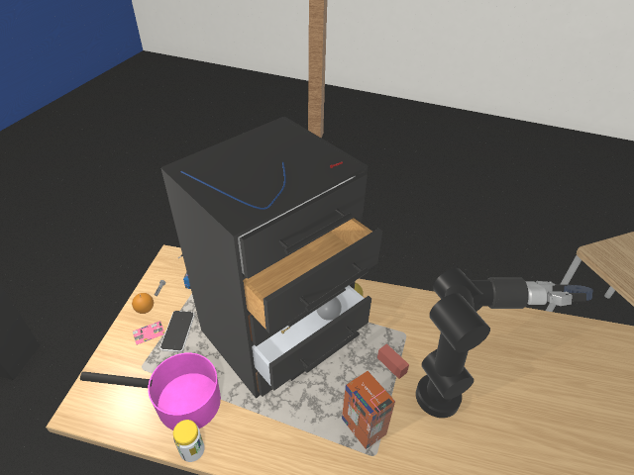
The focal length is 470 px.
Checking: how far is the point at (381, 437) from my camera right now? about 1.15 m
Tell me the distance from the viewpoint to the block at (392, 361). about 1.26 m
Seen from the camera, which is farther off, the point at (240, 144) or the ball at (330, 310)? the ball at (330, 310)
